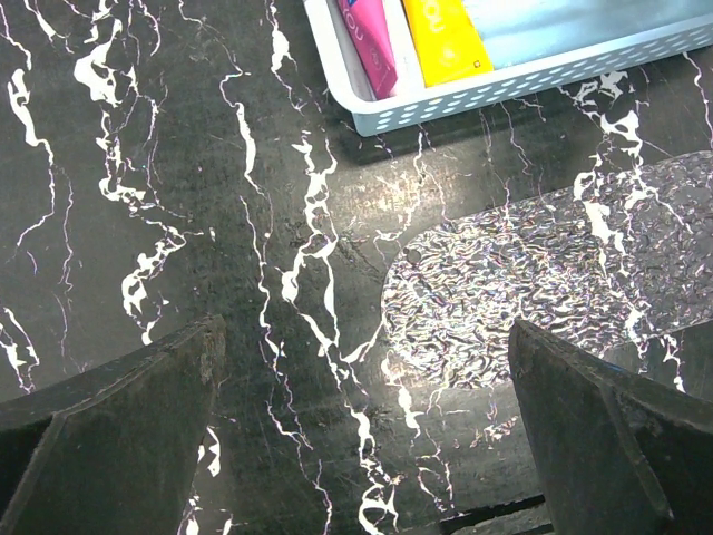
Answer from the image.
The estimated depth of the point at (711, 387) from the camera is 333mm.
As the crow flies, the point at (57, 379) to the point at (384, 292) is 231mm.
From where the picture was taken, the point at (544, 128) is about 333mm away.
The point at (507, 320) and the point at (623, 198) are 119mm apart.
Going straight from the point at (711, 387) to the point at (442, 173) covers 246mm.
